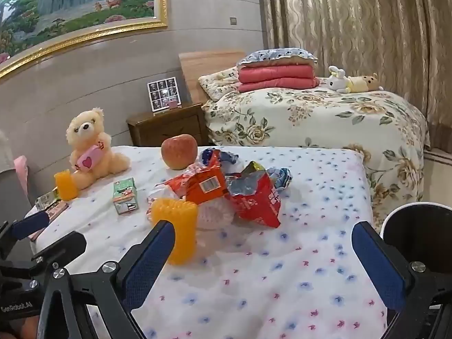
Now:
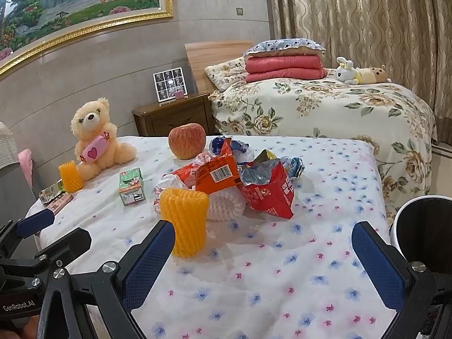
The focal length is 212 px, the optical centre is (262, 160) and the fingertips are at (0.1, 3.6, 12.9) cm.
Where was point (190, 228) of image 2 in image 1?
[180, 236]
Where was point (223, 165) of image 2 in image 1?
[211, 176]
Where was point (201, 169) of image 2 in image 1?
[191, 180]
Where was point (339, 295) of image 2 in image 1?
[324, 301]
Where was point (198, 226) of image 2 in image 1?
[188, 234]
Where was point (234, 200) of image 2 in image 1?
[223, 210]
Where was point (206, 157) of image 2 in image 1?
[196, 168]
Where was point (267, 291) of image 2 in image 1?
[254, 296]
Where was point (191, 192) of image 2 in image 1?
[181, 202]
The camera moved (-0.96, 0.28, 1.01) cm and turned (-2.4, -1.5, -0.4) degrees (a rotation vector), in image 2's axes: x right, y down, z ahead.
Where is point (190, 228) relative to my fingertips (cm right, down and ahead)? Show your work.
In image 1: (180, 236)
Lens distortion: too large to triangulate
Estimated depth: about 21.7 cm
Right of the camera: about -8.0 cm
Down from the camera: about 7.5 cm
Offset = (right, down, depth) - fingertips = (-8.0, 7.5, 21.7) - (0.1, 3.6, 12.9) = (-8.1, 3.9, 8.8) cm
Between the fingers? no
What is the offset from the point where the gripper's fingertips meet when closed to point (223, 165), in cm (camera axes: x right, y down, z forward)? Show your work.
In image 1: (211, 176)
Lens distortion: small
With the camera's turn undone = (211, 176) rotated by (2.4, 1.5, 0.4) degrees = (217, 167)
Disparity in x = 217 - 223 = -6 px, too small to triangulate
Estimated depth: about 25.0 cm
Right of the camera = (x - centre x) * depth / focal length = (223 - 262) * 25.0 / 212 = -4.6 cm
Down from the camera = (y - centre y) * depth / focal length = (165 - 160) * 25.0 / 212 = 0.6 cm
Offset = (right, down, depth) - fingertips = (-4.6, 0.6, 25.0) - (0.1, 3.6, 12.9) = (-4.7, -3.0, 12.1) cm
Between the fingers? no
